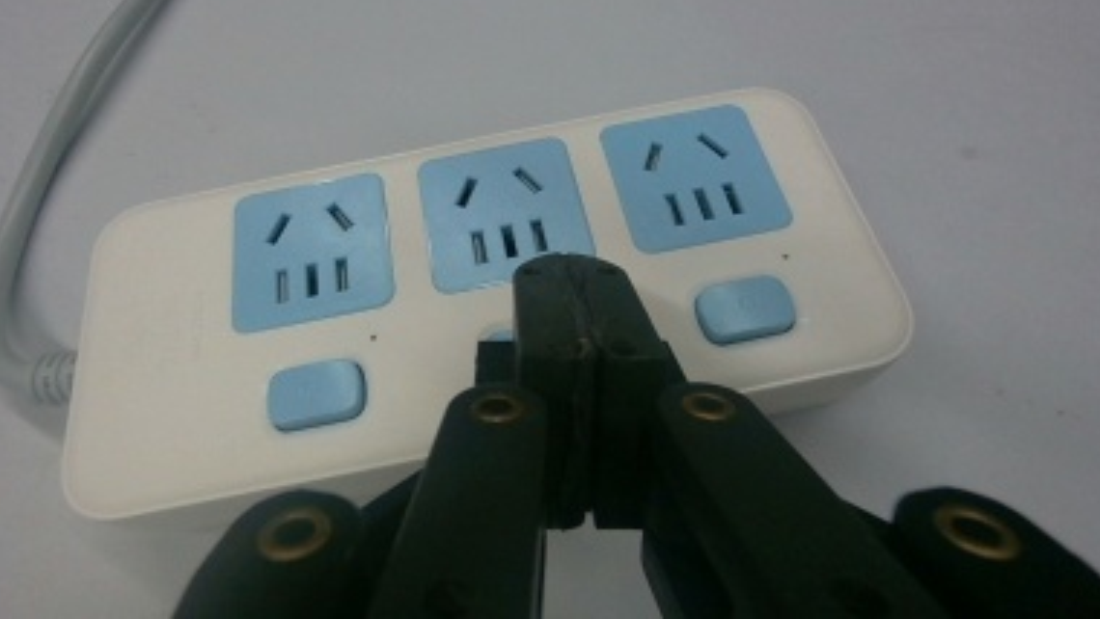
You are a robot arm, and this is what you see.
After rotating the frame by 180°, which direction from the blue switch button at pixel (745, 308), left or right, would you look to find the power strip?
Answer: Right
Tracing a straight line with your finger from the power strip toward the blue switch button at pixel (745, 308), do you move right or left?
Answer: Right
